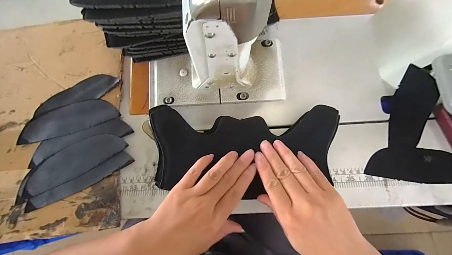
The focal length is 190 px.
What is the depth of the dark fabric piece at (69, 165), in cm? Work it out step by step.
Edges: (24, 186), (121, 138)
Actual size ≈ 15.4 cm
Size in pixels = sqrt((121 - 24)^2 + (186 - 138)^2) = 108 px
Depth = focal length * actual size / size in pixels = 190 * 15.4 / 108 = 27.1 cm
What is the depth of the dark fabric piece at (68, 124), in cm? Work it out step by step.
Edges: (17, 139), (115, 107)
Actual size ≈ 15.8 cm
Size in pixels = sqrt((115 - 17)^2 + (139 - 107)^2) = 103 px
Depth = focal length * actual size / size in pixels = 190 * 15.8 / 103 = 29.1 cm
